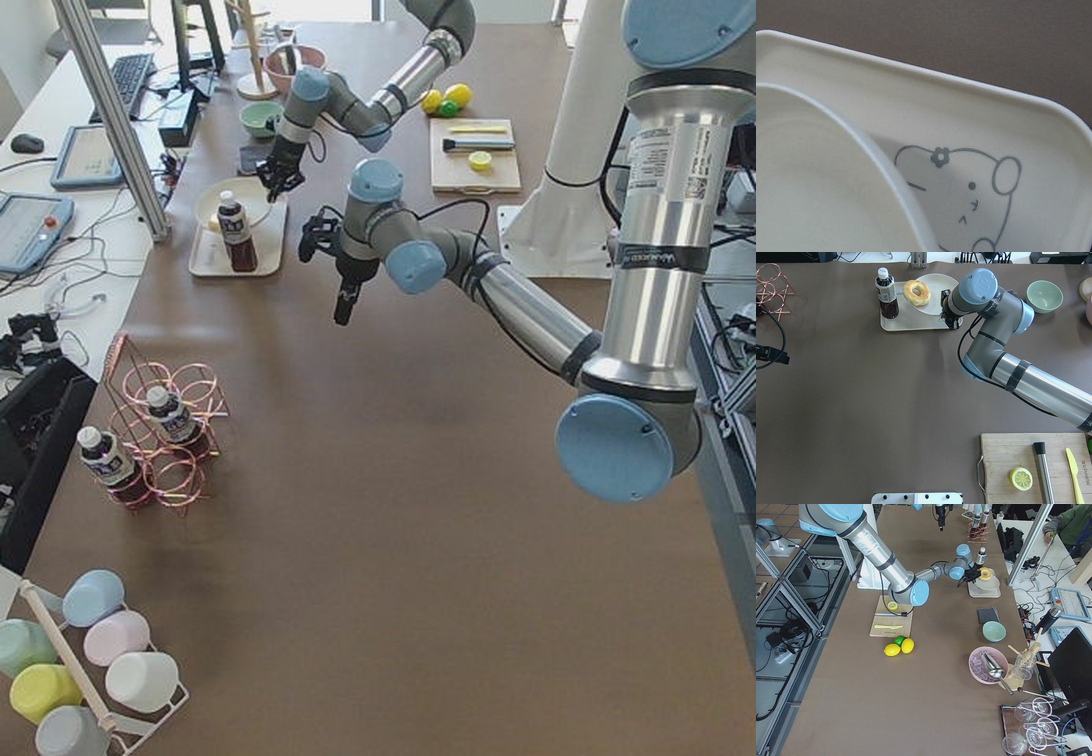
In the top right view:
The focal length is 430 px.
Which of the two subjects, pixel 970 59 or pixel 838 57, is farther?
pixel 838 57

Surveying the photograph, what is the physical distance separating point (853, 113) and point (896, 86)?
0.031m

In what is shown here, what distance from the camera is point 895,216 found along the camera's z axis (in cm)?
18.4

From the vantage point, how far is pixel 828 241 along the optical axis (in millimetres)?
206

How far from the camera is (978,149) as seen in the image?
20.0 centimetres

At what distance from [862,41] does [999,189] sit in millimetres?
107

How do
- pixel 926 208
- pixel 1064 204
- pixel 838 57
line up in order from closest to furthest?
pixel 1064 204 → pixel 926 208 → pixel 838 57

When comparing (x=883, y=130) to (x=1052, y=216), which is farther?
(x=883, y=130)

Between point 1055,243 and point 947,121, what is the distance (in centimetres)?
7.3

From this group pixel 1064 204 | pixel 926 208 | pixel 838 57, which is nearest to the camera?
pixel 1064 204

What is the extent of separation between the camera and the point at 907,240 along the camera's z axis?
0.182 metres

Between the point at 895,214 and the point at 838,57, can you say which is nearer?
the point at 895,214

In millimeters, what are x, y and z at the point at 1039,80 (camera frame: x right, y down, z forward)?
(50, -20, 188)

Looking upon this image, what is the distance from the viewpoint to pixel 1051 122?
0.185 meters

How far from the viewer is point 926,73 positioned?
207 mm

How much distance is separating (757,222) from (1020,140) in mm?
150

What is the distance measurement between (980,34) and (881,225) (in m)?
0.098

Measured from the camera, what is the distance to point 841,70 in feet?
0.773

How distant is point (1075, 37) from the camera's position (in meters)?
0.181

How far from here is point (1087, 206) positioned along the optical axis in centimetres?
18.0

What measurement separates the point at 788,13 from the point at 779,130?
8.5 cm

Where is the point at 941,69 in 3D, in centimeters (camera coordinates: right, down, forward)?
(0.8, -2.8, 20.8)

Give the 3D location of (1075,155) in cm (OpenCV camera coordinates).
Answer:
(6.4, 1.3, 18.2)
